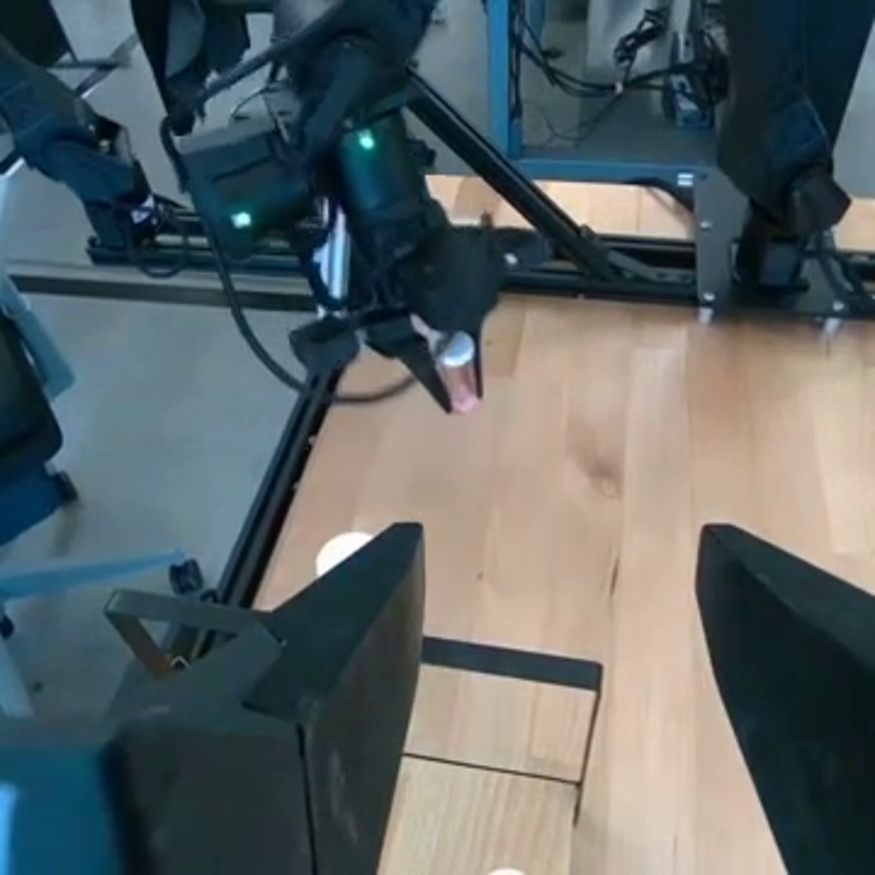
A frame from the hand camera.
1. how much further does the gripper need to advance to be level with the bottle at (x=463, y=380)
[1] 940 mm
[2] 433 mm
2
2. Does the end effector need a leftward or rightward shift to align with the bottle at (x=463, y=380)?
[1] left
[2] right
1
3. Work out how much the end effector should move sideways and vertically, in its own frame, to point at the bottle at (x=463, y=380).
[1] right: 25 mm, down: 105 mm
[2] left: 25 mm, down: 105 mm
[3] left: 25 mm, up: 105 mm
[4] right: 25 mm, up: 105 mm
2
